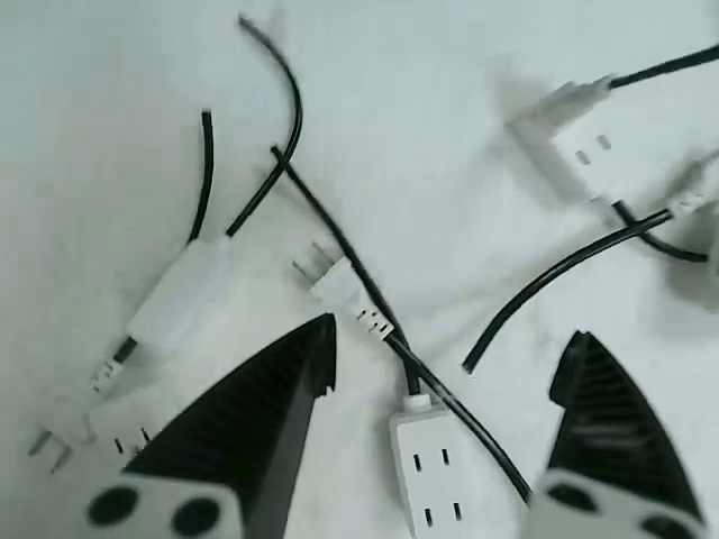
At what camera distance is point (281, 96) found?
0.238m

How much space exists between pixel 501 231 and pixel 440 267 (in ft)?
0.107

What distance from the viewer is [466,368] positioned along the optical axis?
222mm

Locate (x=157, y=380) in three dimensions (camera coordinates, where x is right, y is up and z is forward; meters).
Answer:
(-0.089, -0.054, 0.233)

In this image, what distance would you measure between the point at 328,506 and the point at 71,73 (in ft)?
0.760

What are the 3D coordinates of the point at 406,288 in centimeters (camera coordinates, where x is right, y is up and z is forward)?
(2.4, -1.2, 23.3)

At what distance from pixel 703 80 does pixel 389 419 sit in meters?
0.215

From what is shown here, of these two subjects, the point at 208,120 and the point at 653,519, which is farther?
the point at 208,120

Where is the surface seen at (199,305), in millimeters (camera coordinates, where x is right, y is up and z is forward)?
(-63, -18, 209)

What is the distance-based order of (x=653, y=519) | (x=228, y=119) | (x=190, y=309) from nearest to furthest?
(x=653, y=519) < (x=190, y=309) < (x=228, y=119)

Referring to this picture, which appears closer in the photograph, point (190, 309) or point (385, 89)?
point (190, 309)

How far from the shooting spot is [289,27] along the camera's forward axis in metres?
0.240

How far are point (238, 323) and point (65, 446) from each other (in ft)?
0.311

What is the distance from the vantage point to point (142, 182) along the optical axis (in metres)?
0.236

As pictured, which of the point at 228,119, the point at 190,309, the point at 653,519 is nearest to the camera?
the point at 653,519

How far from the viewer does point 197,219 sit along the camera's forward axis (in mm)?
232

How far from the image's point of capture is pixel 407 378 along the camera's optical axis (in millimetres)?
225

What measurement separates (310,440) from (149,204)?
0.428 ft

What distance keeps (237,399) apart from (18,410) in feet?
0.622

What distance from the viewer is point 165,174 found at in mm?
236

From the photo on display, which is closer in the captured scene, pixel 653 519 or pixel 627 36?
pixel 653 519

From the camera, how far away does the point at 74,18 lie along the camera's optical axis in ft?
0.790

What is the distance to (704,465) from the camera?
0.227 meters
